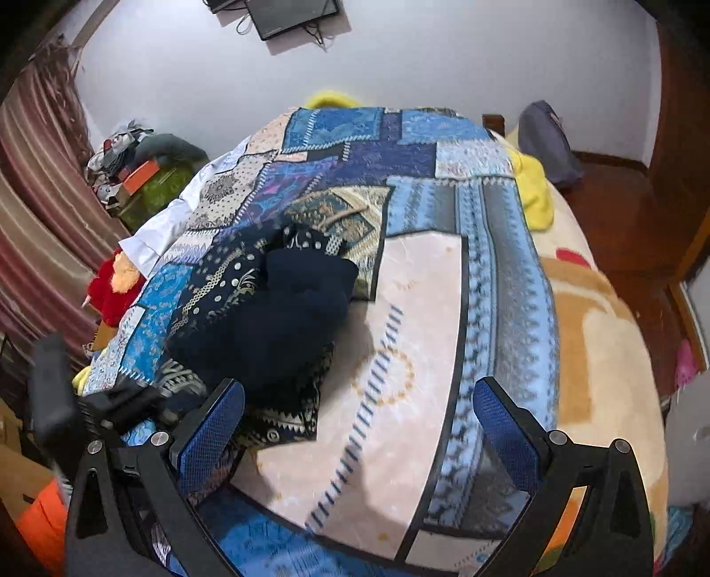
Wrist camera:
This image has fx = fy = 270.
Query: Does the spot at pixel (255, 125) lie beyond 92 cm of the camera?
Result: Yep.
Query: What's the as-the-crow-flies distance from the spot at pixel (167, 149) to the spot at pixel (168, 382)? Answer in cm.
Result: 167.7 cm.
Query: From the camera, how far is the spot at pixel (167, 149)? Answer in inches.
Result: 45.4 in.
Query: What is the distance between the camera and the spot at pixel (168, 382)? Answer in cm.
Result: 18.9 cm.
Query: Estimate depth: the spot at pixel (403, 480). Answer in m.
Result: 0.166 m.
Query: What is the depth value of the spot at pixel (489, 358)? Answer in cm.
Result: 19.8 cm.
